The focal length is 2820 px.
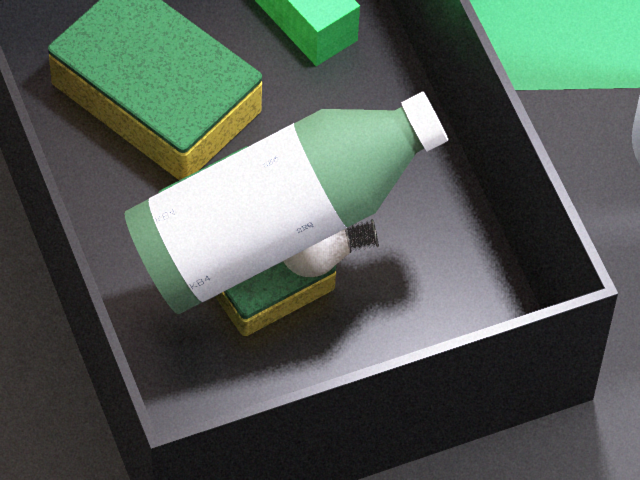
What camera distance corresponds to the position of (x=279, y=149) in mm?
1514

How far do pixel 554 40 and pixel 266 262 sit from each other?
0.28 meters

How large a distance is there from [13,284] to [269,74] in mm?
206

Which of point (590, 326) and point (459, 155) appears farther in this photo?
point (459, 155)

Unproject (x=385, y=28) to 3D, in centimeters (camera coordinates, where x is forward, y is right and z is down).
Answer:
(170.7, 4.0, -12.8)

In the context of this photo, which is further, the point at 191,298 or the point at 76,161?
the point at 76,161

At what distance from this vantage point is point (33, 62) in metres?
1.69

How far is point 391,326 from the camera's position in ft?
5.25

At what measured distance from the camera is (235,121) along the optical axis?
1.65m

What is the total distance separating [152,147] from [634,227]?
0.28 m

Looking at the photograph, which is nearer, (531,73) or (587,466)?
(587,466)

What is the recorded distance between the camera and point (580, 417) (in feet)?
5.18

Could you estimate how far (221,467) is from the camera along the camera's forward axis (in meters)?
1.48

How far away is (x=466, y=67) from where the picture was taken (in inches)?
63.15

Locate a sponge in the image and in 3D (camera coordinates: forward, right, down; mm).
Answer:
(156, 81), at (1637, -95, -92)

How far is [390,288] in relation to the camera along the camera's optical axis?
1614 mm

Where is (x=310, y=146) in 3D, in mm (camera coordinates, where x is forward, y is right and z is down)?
(1508, -5, -50)

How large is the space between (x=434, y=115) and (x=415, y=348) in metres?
0.15
